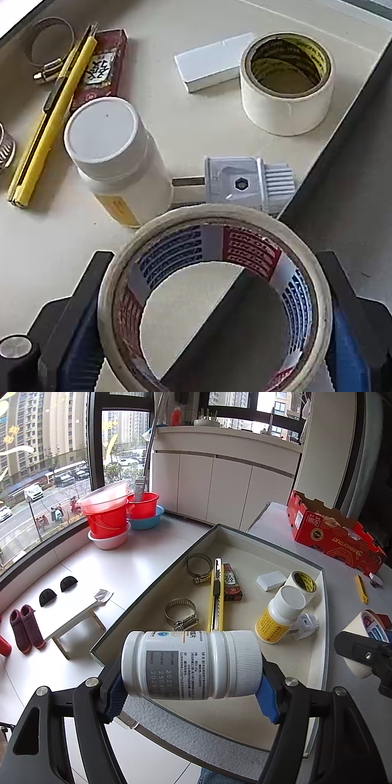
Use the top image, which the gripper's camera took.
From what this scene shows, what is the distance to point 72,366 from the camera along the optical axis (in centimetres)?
7.9

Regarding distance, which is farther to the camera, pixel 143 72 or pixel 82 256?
pixel 143 72

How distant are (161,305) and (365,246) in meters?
0.098

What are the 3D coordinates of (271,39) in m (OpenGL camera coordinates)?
(0.039, 0.080, -0.217)

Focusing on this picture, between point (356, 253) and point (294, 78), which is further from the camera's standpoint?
point (294, 78)

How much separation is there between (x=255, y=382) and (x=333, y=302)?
0.339ft

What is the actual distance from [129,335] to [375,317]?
0.187 feet

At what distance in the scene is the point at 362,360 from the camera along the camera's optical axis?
7.5 centimetres

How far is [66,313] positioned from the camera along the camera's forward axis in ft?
0.301

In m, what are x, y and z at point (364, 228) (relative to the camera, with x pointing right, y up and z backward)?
(0.080, -0.017, -0.203)

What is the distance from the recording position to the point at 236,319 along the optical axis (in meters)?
0.195

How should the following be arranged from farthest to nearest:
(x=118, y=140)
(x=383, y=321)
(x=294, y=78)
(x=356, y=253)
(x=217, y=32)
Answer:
(x=217, y=32), (x=294, y=78), (x=356, y=253), (x=118, y=140), (x=383, y=321)

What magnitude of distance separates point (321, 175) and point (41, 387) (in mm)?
166

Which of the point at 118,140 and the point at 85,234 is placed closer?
the point at 118,140

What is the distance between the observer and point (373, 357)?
0.247 ft

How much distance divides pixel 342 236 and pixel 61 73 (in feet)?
0.603

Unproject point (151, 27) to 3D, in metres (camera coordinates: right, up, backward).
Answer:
(-0.030, 0.110, -0.276)

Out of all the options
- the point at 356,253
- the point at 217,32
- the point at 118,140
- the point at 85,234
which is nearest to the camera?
the point at 118,140

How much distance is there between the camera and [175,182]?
21.0 cm

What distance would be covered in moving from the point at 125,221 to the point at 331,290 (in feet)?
0.415

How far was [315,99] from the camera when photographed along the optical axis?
20.2 cm

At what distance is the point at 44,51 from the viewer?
0.900 feet

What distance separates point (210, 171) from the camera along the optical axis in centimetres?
20.2
